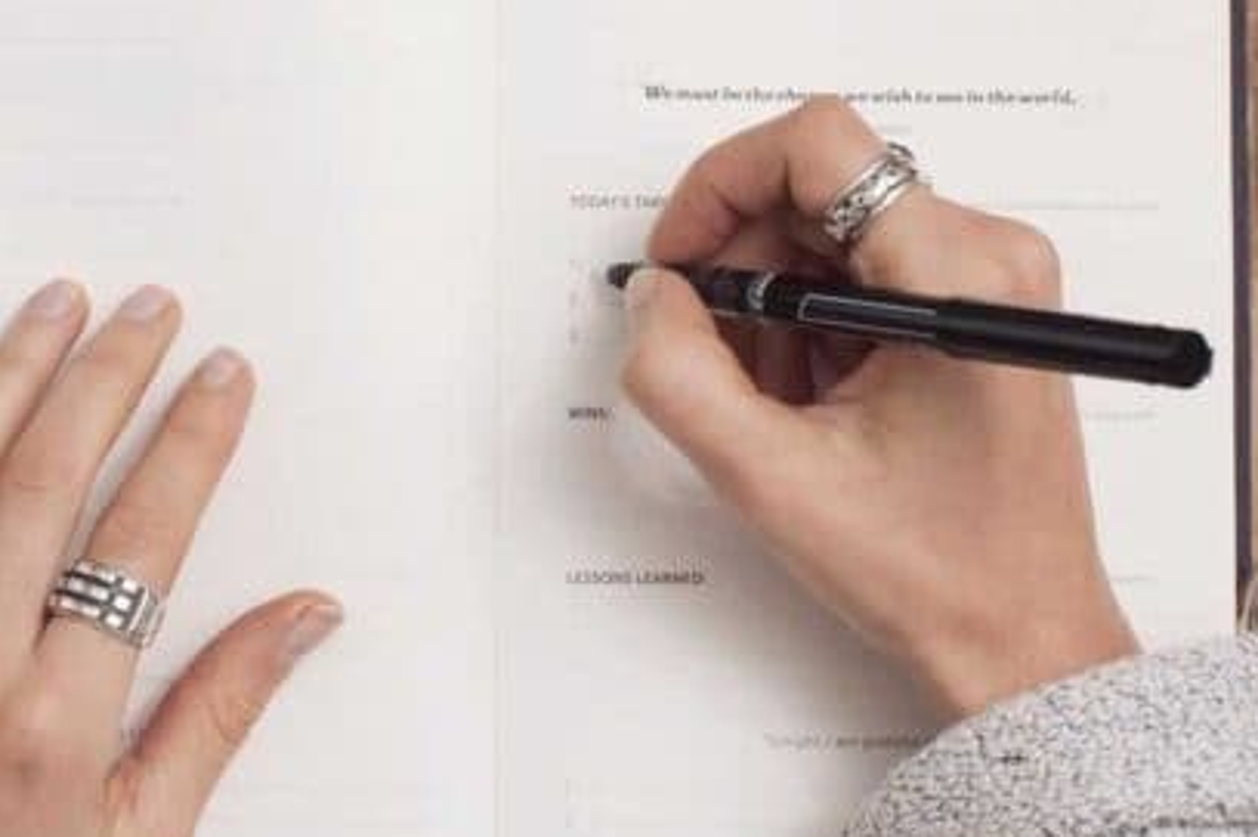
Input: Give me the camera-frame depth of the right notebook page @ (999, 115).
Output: approx. 58.3 centimetres
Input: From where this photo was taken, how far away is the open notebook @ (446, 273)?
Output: approx. 58.1 centimetres
